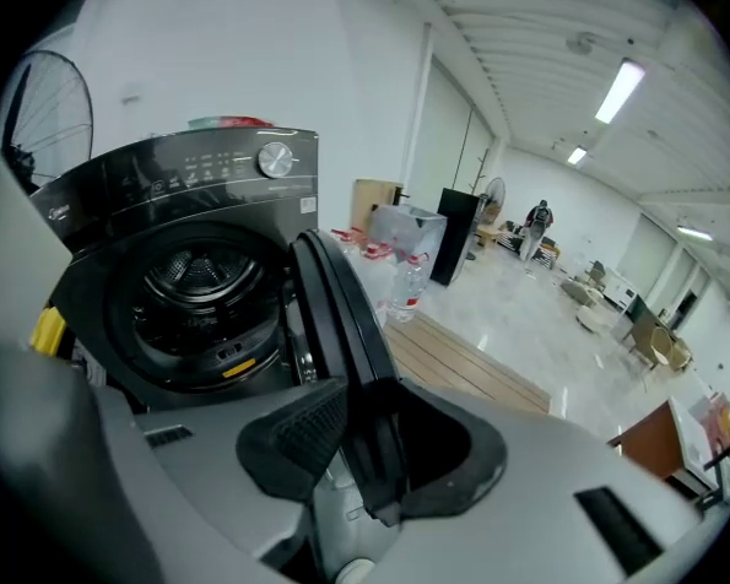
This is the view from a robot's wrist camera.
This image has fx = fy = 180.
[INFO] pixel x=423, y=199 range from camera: 218.5 cm.
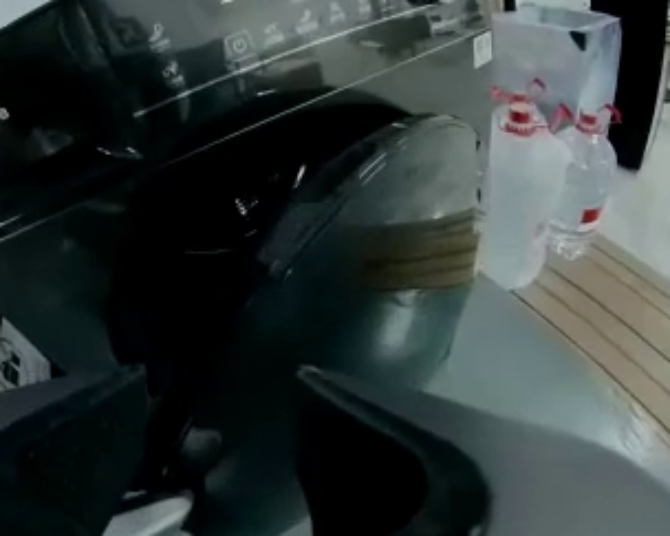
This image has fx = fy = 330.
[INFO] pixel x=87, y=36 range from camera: 12.7 cm.
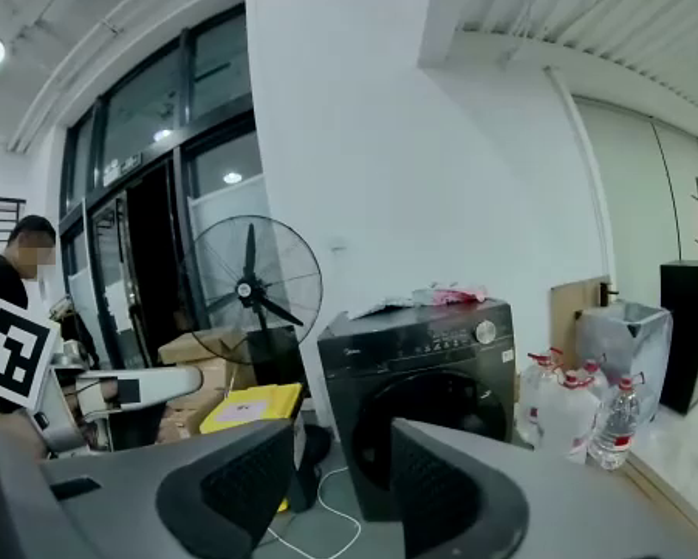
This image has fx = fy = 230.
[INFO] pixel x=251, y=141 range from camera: 173.8 cm.
